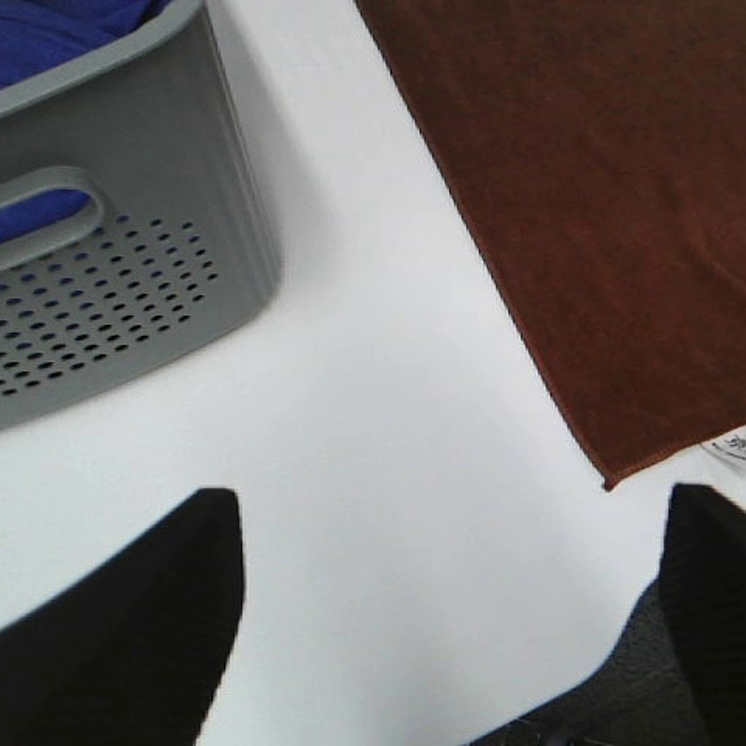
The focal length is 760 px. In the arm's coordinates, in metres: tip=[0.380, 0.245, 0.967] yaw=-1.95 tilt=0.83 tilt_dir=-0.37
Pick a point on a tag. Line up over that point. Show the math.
Tag: at (745, 454)
Spot straight below the gripper: (444, 658)
Error right in the image ~ 0.146 m
Error up in the image ~ 0.093 m
Image right, in the arm's axes = (cos(yaw), sin(yaw)) = (cos(-1.95), sin(-1.95)) = (-0.370, -0.929)
Image up, in the arm's axes = (-sin(yaw), cos(yaw)) = (0.929, -0.370)
Move = error right * image right + error up * image up = 0.146 * (-0.370, -0.929) + 0.093 * (0.929, -0.370) = (0.032, -0.170) m
New position = tip + move = (0.380, 0.245) + (0.032, -0.170) = (0.412, 0.075) m
Distance to move = sqrt(0.032**2 + (-0.170)**2) = 0.173 m
Lined up before moving (within 0.02 m)? 0.173 >= 0.02, so no
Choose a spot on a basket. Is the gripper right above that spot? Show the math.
Basket: at (98, 294)
Spot straight below the gripper: (444, 658)
Error right in the image ~ -0.145 m
Error up in the image ~ 0.135 m
Image right, in the arm's axes = (cos(yaw), sin(yaw)) = (cos(-1.95), sin(-1.95)) = (-0.370, -0.929)
Image up, in the arm's axes = (-sin(yaw), cos(yaw)) = (0.929, -0.370)
Move = error right * image right + error up * image up = -0.145 * (-0.370, -0.929) + 0.135 * (0.929, -0.370) = (0.179, 0.085) m
New position = tip + move = (0.380, 0.245) + (0.179, 0.085) = (0.559, 0.330) m
Distance to move = sqrt(0.179**2 + 0.085**2) = 0.198 m
Lined up (within 0.02 m)? 0.198 >= 0.02, so no
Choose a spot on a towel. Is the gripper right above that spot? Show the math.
Towel: at (687, 202)
Spot straight below the gripper: (444, 658)
Error right in the image ~ 0.142 m
Error up in the image ~ 0.249 m
Image right, in the arm's axes = (cos(yaw), sin(yaw)) = (cos(-1.95), sin(-1.95)) = (-0.370, -0.929)
Image up, in the arm's axes = (-sin(yaw), cos(yaw)) = (0.929, -0.370)
Move = error right * image right + error up * image up = 0.142 * (-0.370, -0.929) + 0.249 * (0.929, -0.370) = (0.179, -0.224) m
New position = tip + move = (0.380, 0.245) + (0.179, -0.224) = (0.559, 0.021) m
Distance to move = sqrt(0.179**2 + (-0.224)**2) = 0.287 m
Lined up (within 0.02 m)? 0.287 >= 0.02, so no
